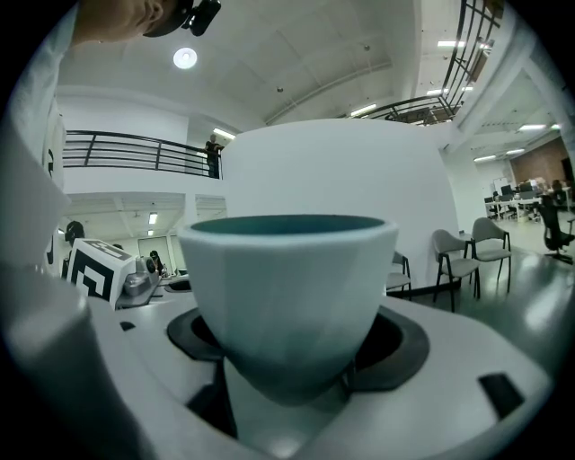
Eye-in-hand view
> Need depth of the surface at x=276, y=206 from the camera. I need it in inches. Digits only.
89.2
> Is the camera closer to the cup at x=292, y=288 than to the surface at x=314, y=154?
yes
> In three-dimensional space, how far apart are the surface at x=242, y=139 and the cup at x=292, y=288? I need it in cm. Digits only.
350.0
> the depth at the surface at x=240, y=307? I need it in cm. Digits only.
6.7
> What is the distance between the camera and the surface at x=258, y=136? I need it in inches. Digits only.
94.5
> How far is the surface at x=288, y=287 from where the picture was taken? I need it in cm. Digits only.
6.6
